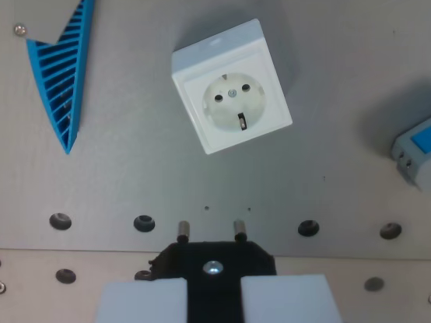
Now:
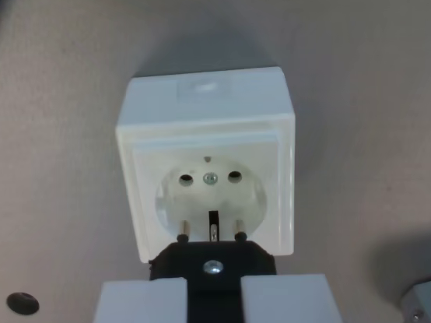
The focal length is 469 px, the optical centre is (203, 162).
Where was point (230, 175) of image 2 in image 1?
[243, 88]
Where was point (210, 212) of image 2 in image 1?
[238, 115]
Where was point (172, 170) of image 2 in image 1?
[207, 88]
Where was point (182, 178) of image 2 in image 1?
[216, 98]
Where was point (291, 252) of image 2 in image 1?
[291, 123]
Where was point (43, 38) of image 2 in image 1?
[117, 44]
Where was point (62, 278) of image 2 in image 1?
[164, 198]
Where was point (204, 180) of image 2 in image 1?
[229, 95]
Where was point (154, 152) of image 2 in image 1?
[195, 81]
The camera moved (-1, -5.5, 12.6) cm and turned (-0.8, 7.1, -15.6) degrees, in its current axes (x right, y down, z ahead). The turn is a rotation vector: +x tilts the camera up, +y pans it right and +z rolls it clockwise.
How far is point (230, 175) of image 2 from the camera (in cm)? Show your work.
Same point in image 1: (243, 88)
Lens distortion: small
Without the rotation = (243, 88) rotated by (0.8, -7.1, 15.6) degrees = (205, 87)
Shift in y = 87 - 175 = -88 px
Pixels from centre = 87 - 162 = -75 px
Depth = (focal length × move down - pixels from centre × move ahead) / shift = (469 × (-5.5) - (-75) × 12.6) / (-88) = (-2579.5 - (-945)) / (-88) = -1634.5 / (-88) = 18.6 cm
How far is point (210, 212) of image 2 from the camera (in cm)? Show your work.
Same point in image 1: (238, 115)
Lens distortion: small
Without the rotation = (238, 115) rotated by (0.8, -7.1, 15.6) degrees = (193, 112)
Shift in y = 112 - 212 = -100 px
Pixels from centre = 112 - 162 = -50 px
Depth = (focal length × move down - pixels from centre × move ahead) / shift = (469 × (-5.5) - (-50) × 12.6) / (-100) = (-2579.5 - (-630)) / (-100) = -1949.5 / (-100) = 19.5 cm
